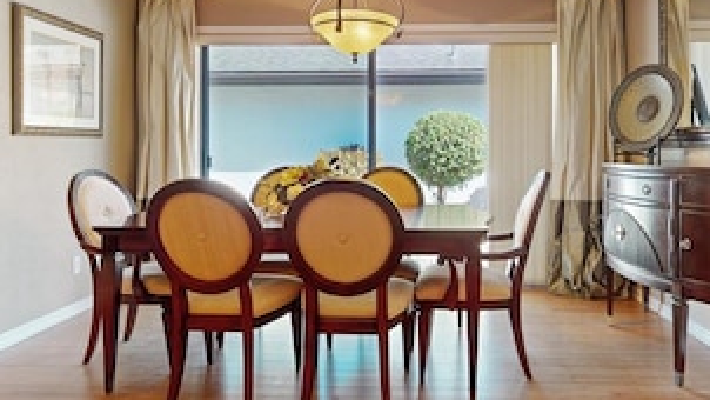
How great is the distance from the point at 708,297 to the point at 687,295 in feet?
0.33

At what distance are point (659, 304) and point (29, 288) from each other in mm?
3885

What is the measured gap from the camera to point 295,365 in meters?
3.34

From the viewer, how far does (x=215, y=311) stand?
2.75 m

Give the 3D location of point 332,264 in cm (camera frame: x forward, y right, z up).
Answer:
(261, -8, -25)

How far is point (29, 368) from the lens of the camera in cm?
338

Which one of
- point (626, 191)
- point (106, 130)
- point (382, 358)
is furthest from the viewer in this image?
point (106, 130)

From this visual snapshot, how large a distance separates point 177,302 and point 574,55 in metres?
3.57

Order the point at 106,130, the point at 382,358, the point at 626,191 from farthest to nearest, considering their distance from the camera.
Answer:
the point at 106,130 > the point at 626,191 > the point at 382,358

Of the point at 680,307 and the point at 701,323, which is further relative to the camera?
the point at 701,323

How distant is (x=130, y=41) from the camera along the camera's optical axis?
5.40 m

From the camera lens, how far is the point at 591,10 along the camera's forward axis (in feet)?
16.3

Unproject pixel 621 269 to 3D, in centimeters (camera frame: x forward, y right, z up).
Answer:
(342, 137, -36)

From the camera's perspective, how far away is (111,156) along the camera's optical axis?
514 cm

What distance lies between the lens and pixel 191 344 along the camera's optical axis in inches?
149

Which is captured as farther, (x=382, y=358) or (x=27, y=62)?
(x=27, y=62)

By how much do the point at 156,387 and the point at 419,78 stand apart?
348cm

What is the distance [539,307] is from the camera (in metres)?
4.66

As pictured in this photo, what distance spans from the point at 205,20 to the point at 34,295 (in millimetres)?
2507

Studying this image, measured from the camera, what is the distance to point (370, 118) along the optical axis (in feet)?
18.7

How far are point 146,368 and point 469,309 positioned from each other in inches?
63.7

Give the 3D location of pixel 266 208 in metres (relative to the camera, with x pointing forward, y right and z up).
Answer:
(3.38, -0.42, -0.04)
